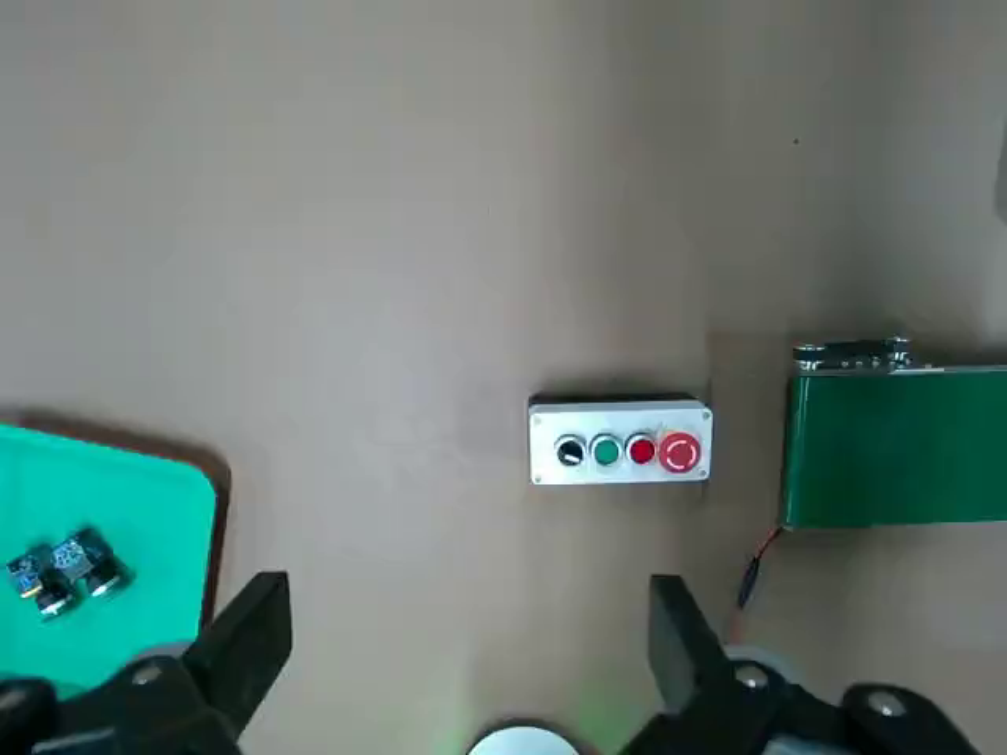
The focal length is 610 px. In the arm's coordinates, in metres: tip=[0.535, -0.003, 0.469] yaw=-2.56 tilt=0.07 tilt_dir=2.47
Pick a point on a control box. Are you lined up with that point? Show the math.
Control box: at (595, 441)
Spot straight below the gripper: (495, 346)
Gap right in the picture ≈ 0.093 m
Gap up in the picture ≈ -0.080 m
Picture right, in the arm's axes = (cos(yaw), sin(yaw)) = (cos(-2.56), sin(-2.56)) = (-0.836, -0.549)
Picture up, in the arm's axes = (-sin(yaw), cos(yaw)) = (0.549, -0.836)
Move = gap right · picture right + gap up · picture up = 0.093 · (-0.836, -0.549) + (-0.080) · (0.549, -0.836) = (-0.122, 0.016) m
New position = tip + move = (0.535, -0.003) + (-0.122, 0.016) = (0.413, 0.013) m
Length of the move = √((-0.122)² + 0.016²) = 0.123 m
Lined up (within 0.02 m)? 0.123 ≥ 0.02, so no
